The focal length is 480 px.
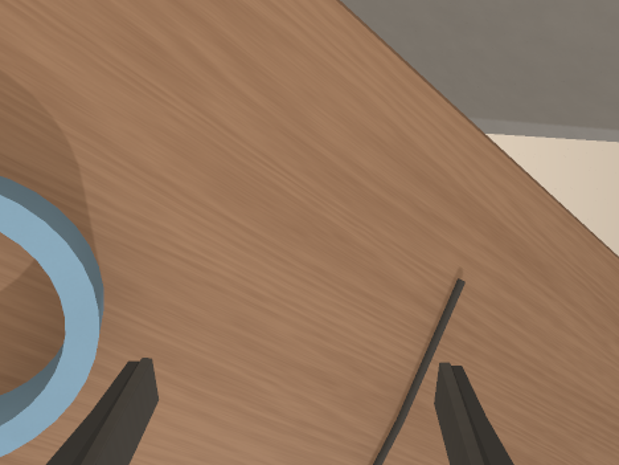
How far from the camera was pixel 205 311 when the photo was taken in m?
0.198

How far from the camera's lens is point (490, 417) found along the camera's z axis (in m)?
0.266

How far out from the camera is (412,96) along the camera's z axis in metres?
0.206

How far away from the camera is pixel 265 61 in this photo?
183 mm

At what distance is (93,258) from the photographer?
0.176m

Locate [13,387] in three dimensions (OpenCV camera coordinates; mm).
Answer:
(-108, 57, 181)

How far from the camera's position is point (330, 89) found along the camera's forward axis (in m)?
0.193

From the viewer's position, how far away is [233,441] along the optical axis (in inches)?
8.51

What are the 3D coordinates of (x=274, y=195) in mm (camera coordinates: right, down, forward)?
(-14, -15, 196)

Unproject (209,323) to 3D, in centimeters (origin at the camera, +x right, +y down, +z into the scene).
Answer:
(-4.1, 3.8, 20.0)

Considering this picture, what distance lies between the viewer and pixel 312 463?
0.764 ft

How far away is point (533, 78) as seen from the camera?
82.8 cm
